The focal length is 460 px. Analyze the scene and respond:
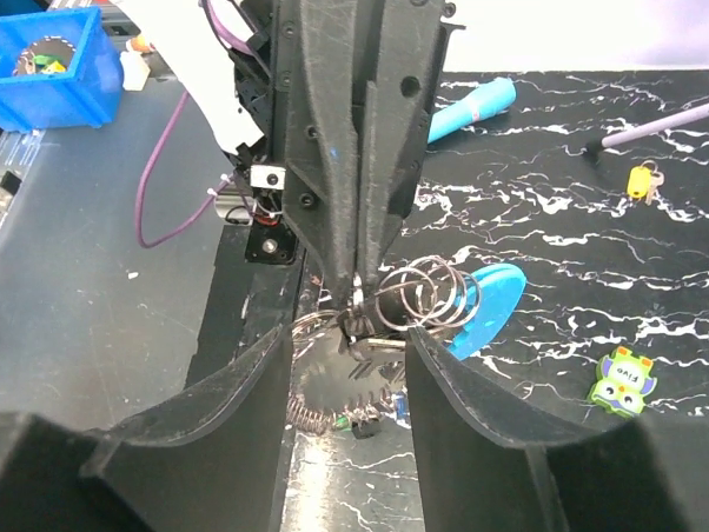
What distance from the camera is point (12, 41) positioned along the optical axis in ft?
2.604

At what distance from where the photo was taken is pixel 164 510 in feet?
0.181

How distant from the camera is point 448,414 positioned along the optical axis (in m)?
0.083

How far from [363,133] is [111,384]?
55.8 centimetres

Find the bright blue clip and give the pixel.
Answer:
(488, 307)

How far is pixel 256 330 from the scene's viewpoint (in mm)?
587

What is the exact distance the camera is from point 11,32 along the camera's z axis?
78.2cm

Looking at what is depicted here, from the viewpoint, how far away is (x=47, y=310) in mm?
643

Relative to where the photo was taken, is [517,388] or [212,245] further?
[212,245]

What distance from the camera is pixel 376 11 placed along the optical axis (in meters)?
0.165

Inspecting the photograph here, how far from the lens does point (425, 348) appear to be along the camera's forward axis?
11.9 cm

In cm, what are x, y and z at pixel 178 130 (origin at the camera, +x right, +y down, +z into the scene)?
(-28.7, -22.2, 75.4)

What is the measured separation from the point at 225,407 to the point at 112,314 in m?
0.625

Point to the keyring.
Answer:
(429, 298)

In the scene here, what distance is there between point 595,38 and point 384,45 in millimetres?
689

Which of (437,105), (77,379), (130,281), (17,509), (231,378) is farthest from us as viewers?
(437,105)

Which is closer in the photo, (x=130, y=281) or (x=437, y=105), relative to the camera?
(x=130, y=281)

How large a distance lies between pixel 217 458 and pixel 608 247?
1.980ft

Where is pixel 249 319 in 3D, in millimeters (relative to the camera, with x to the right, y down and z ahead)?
(-136, 69, 594)
